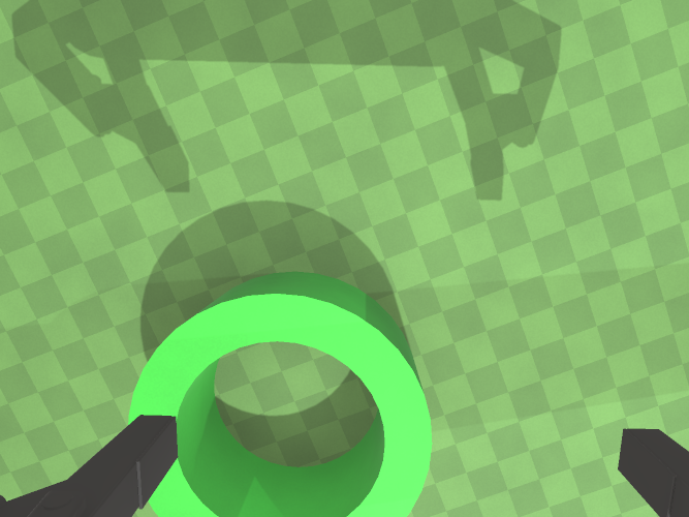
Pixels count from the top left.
* **the roll of tape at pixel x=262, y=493 target offset from the gripper tips:** left 51 mm, then down 65 mm, then forward 76 mm
* **hand lateral shift for the spot at pixel x=244, y=352:** left 63 mm
* **the spot at pixel x=465, y=4 left or right of hand:** right
* **the spot at pixel x=350, y=381 offset from gripper (L/R):** left 15 mm
* **gripper approach distance the spot at pixel x=465, y=4:** 103 mm
* **TCP to the spot at pixel x=244, y=352 along tool axis:** 101 mm
